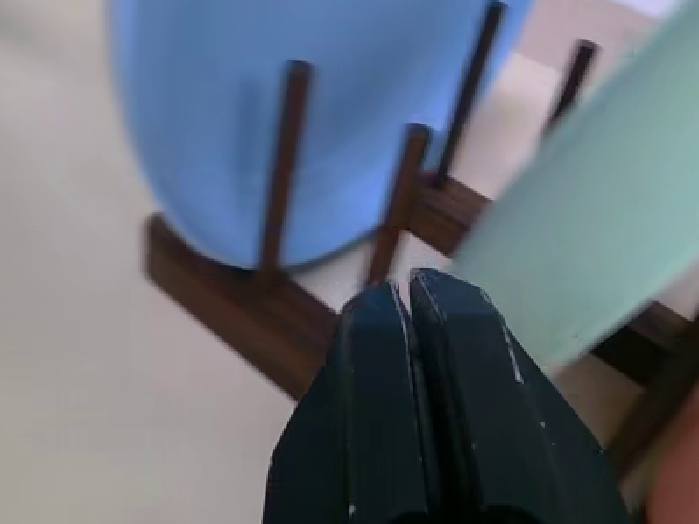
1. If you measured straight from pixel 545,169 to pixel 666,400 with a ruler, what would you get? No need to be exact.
0.10 metres.
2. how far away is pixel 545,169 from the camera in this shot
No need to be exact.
0.11 metres.
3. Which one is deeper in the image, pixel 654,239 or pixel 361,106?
Pixel 361,106.
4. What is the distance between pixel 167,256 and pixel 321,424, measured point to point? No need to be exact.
0.17 metres.
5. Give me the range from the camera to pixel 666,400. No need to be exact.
0.18 metres.
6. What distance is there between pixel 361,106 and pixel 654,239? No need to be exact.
0.17 metres.
